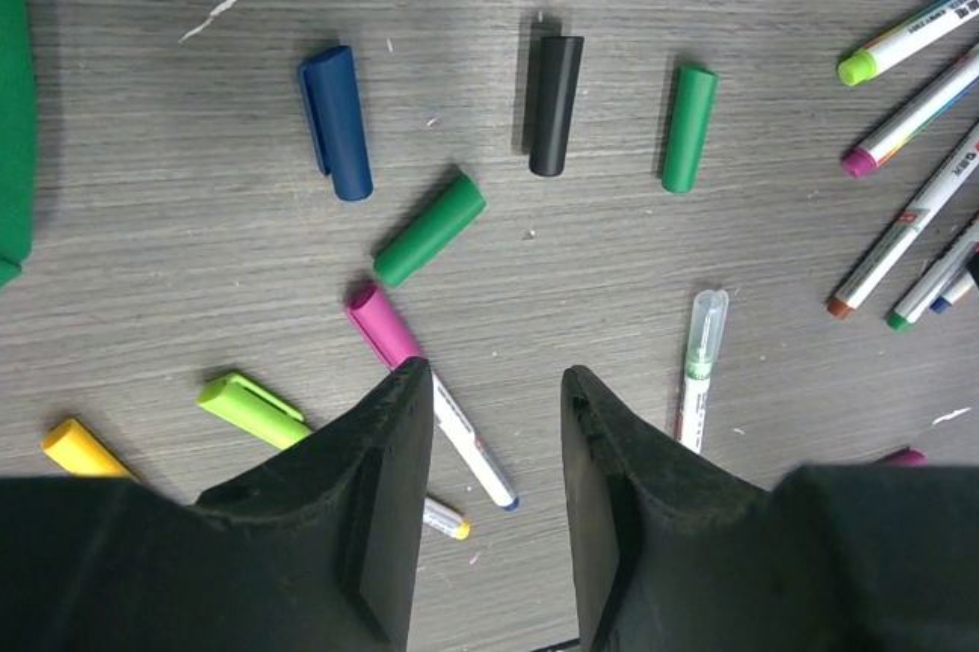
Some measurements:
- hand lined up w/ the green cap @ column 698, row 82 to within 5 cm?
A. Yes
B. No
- B. No
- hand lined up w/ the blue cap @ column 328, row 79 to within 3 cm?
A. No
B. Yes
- A. No
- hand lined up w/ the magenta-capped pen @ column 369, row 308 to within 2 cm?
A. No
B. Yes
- A. No
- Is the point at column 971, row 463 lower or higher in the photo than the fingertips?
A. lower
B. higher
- A. lower
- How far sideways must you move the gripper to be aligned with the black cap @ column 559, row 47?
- Right: 1.7 cm
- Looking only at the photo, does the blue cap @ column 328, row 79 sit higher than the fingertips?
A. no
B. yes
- B. yes
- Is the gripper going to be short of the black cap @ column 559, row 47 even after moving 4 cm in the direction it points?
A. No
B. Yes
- B. Yes
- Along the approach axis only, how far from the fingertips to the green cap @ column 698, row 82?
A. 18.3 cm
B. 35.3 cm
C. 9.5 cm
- C. 9.5 cm
